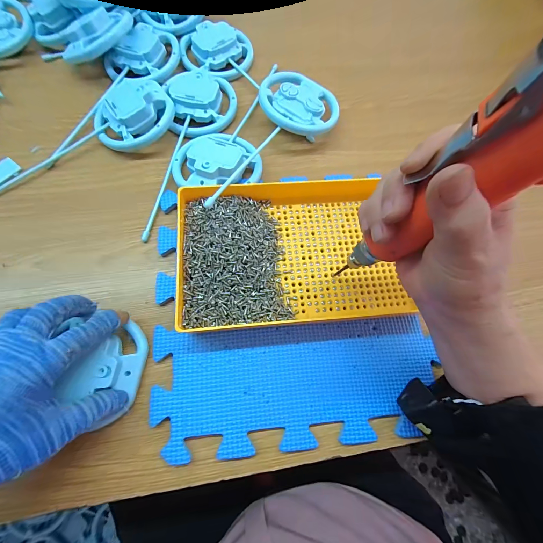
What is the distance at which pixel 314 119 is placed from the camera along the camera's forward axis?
0.344 m

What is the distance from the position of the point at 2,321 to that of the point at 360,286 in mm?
314

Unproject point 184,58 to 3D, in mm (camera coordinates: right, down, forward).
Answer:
(-127, -312, 394)

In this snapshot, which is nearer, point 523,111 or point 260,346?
point 523,111

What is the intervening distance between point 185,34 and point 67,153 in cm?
24.6

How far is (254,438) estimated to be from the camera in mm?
243

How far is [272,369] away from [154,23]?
0.503m

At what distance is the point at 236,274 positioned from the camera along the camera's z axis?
0.842ft

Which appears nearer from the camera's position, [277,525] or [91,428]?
[91,428]

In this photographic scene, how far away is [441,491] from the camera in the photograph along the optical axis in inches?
36.72

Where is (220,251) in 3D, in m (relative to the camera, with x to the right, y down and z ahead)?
(-0.049, -0.019, 0.260)

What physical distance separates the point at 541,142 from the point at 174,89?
38.5cm

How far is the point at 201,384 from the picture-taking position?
251 mm

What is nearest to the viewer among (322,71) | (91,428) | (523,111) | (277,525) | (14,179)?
(523,111)

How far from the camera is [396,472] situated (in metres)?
0.380

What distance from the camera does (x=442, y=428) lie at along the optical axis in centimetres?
22.1

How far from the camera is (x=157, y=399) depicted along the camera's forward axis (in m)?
0.244

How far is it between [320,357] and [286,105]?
1.006 feet

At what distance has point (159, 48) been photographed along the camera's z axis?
0.377 m

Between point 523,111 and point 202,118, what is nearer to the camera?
point 523,111

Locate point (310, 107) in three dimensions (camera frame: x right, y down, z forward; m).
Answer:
(0.050, -0.211, 0.346)

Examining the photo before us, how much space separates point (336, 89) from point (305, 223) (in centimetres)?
25.1

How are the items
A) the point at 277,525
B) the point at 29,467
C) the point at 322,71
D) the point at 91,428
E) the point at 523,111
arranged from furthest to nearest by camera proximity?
the point at 322,71, the point at 277,525, the point at 91,428, the point at 29,467, the point at 523,111
